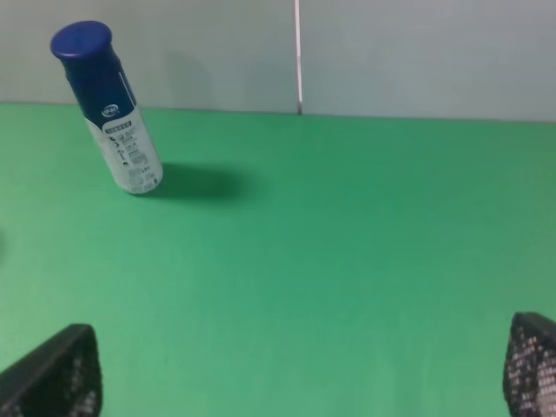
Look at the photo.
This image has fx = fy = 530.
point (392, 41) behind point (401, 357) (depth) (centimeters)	9.2
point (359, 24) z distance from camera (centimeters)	51.2
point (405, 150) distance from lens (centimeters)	56.9
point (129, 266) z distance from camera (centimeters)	49.8
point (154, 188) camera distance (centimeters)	55.3
